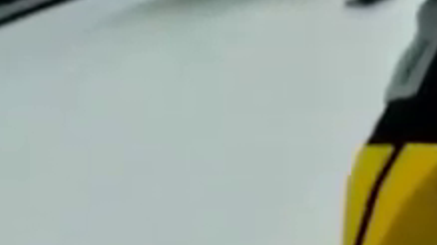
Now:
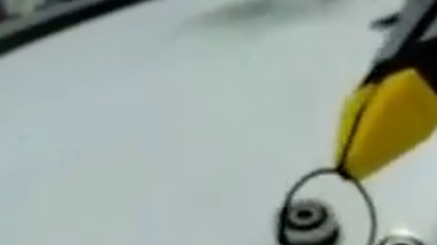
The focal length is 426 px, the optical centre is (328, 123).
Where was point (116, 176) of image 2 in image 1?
[2, 231]
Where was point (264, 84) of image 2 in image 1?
[218, 78]
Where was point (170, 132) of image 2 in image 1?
[84, 154]
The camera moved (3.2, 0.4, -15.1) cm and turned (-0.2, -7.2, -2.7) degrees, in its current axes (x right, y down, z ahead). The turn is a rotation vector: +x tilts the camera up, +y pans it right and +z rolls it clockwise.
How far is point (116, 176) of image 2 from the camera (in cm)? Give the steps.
In image 1: (2, 231)
Lens distortion: too large to triangulate
Depth by eye ~ 35.8 cm
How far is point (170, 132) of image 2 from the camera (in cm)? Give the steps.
In image 1: (84, 154)
Lens distortion: too large to triangulate
Depth by eye ~ 43.1 cm
